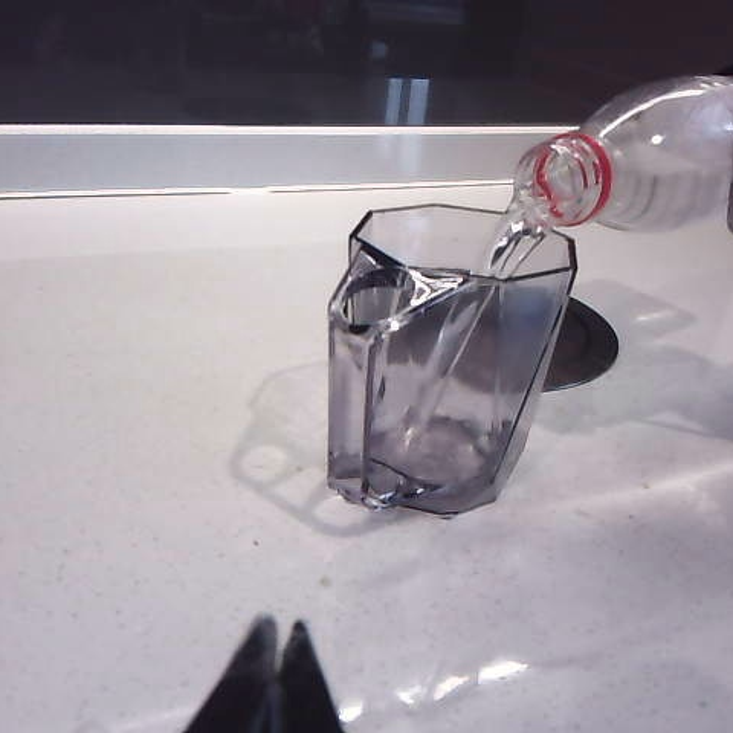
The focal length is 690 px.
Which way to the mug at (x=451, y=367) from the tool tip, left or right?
From what I can see, right.
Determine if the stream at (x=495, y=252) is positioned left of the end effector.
no
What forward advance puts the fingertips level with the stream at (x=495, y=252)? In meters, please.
0.194 m ahead.
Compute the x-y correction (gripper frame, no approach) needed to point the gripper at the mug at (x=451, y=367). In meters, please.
Go 0.042 m to the right and 0.031 m down.
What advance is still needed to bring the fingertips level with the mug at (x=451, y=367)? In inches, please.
5.3 in.
